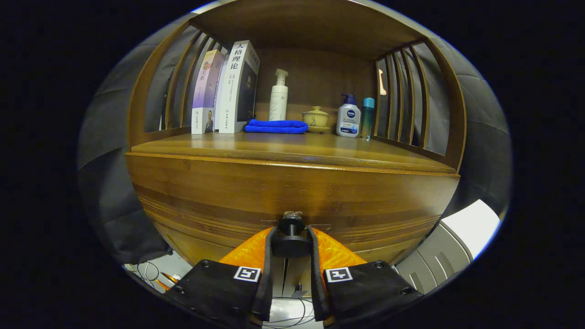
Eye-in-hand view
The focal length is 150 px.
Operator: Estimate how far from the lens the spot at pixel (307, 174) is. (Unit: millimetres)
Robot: Roughly 124 mm
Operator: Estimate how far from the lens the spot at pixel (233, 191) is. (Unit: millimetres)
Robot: Roughly 130 mm
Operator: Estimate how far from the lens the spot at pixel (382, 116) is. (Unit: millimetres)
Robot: Roughly 389 mm
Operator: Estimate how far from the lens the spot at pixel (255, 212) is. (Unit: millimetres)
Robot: Roughly 138 mm
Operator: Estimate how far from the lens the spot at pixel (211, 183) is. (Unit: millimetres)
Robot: Roughly 127 mm
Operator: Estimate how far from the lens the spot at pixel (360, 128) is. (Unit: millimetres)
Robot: Roughly 387 mm
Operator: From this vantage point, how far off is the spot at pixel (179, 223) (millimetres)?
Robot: Roughly 151 mm
